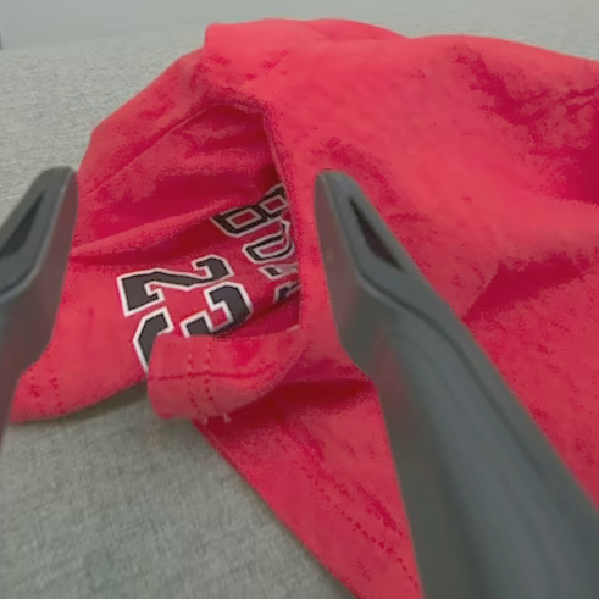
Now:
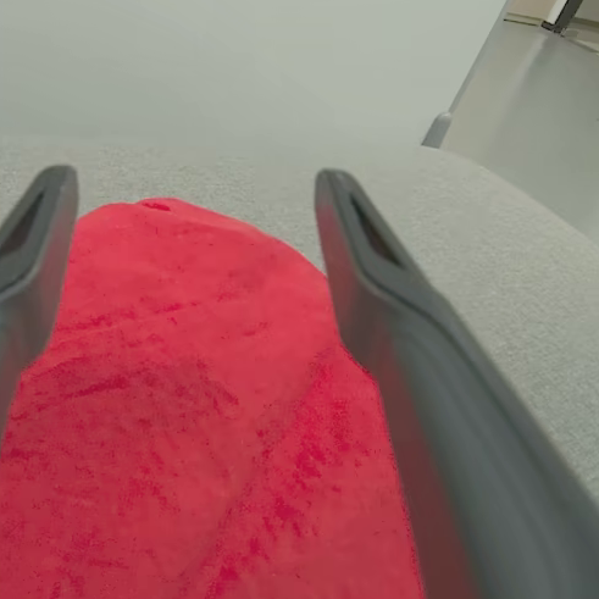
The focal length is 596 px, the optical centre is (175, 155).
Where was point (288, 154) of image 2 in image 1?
[427, 10]
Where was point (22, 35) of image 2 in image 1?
out of view
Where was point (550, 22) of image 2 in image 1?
out of view
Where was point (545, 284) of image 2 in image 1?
out of view
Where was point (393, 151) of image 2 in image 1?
out of view
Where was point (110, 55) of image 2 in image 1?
out of view
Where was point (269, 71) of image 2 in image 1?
out of view
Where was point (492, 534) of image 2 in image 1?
on the gripper
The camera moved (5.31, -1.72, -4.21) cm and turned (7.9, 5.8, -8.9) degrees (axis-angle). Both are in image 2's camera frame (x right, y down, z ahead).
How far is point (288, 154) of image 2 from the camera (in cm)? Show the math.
In image 1: (427, 10)
Lens distortion: small
With the camera's turn undone = (427, 10) rotated by (-7.9, -5.8, 8.9) degrees = (367, 132)
Parallax in x = 367 - 288 = 79 px
Pixels from centre = 367 - 175 = 192 px
Depth = (focal length · move right - pixels from centre · move ahead) / parallax = (596 · 5.31 - 192 · (-4.21)) / 79 = (3164.76 - (-808.32)) / 79 = 3973.08 / 79 = 50.3 cm
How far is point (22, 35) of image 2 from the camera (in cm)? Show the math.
In image 1: out of view, so can't triangulate
Estimated depth ≈ 70.2 cm
